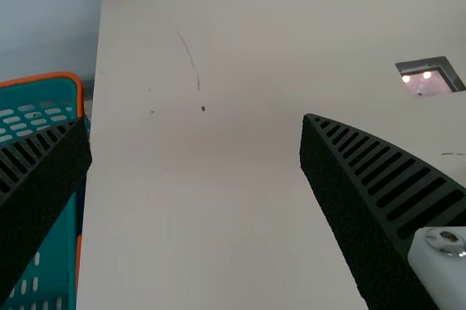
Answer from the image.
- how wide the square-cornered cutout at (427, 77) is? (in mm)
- 62mm
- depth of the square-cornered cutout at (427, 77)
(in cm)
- 36.9cm
